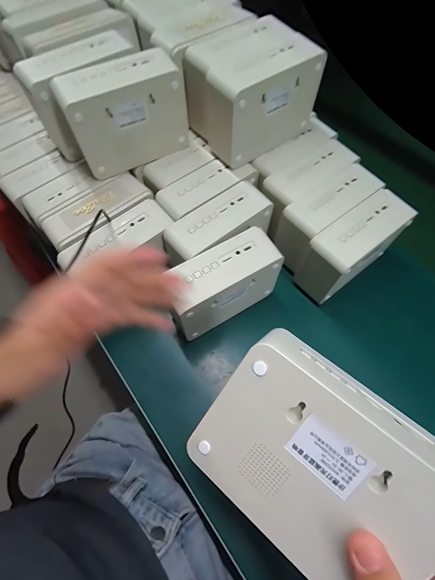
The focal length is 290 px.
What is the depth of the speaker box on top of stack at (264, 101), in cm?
38.3
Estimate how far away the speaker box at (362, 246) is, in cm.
38.6
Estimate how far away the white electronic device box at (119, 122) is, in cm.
36.6
